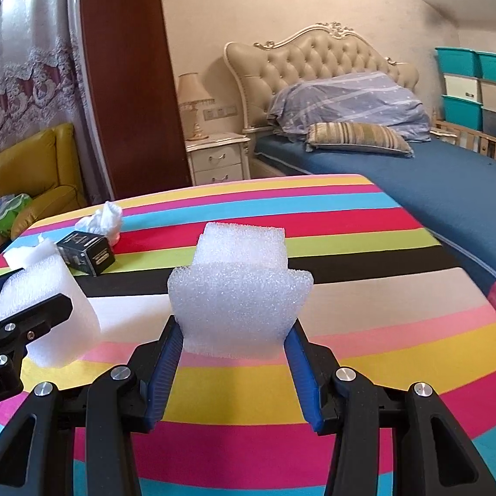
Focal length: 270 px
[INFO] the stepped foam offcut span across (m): 0.054
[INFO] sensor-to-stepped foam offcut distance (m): 0.098
